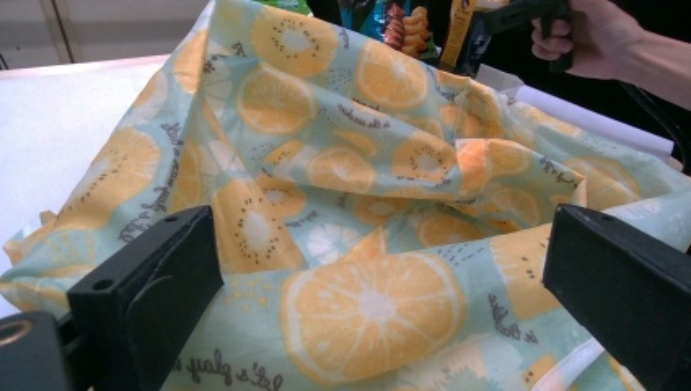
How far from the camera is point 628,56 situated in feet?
1.25

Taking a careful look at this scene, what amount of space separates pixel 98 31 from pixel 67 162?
135.7cm

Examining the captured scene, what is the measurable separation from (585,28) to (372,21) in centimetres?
24.4

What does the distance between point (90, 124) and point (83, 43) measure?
130.1 cm

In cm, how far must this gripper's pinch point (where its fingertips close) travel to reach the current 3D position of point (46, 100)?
36.5

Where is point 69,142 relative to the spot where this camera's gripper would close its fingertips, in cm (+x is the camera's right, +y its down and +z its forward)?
(-22.6, -3.8, 17.4)

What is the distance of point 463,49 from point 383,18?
0.348 ft

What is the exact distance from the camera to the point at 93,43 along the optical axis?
1.29 m

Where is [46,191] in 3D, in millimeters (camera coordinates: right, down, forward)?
(-202, -3, 237)

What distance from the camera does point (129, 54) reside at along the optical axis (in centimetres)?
138.4

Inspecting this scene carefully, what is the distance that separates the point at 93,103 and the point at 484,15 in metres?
0.41

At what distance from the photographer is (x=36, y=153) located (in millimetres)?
265

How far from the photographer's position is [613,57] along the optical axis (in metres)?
0.39

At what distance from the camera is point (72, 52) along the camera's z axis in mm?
1261

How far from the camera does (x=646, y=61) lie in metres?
0.37

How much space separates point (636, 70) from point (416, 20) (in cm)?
25.3

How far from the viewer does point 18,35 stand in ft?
3.73

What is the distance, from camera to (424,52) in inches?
18.76

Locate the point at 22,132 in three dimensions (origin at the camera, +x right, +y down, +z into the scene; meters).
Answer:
(-0.259, -0.051, 0.281)

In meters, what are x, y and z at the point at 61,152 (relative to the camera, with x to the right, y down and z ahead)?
(-0.220, -0.034, 0.271)
